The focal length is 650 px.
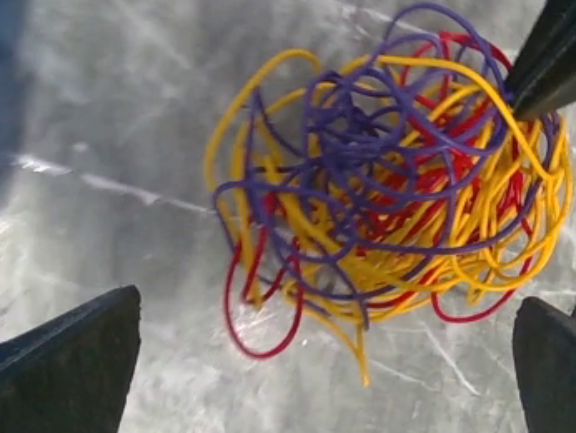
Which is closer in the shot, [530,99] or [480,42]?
[530,99]

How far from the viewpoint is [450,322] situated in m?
0.24

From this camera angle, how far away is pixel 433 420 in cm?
24.6

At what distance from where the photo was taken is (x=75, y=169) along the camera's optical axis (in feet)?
0.67

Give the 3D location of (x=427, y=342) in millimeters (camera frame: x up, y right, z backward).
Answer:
(-47, 52, -240)

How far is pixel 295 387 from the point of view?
0.757 feet

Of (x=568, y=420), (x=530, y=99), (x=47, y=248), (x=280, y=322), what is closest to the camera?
(x=568, y=420)

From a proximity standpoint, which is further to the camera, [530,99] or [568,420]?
[530,99]

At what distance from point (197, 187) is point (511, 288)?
0.11m

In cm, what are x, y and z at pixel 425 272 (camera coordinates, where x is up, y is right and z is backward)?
(-1.6, 4.0, -18.5)

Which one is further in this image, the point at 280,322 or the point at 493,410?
the point at 493,410

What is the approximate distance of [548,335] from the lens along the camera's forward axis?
118 mm

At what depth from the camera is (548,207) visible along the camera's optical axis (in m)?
0.20

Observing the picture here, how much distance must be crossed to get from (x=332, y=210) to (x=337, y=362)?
0.243 ft

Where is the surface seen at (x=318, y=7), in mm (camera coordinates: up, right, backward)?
(68, 10, -213)

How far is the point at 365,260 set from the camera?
18.4 cm

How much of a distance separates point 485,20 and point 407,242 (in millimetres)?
97

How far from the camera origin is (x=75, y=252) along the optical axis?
0.21m

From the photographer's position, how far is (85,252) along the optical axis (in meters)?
0.21

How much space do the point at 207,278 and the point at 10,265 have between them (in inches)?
2.32

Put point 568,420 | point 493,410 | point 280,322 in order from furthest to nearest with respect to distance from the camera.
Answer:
point 493,410
point 280,322
point 568,420

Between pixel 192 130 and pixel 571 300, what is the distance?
0.16m

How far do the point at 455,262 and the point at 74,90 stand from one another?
0.12 meters
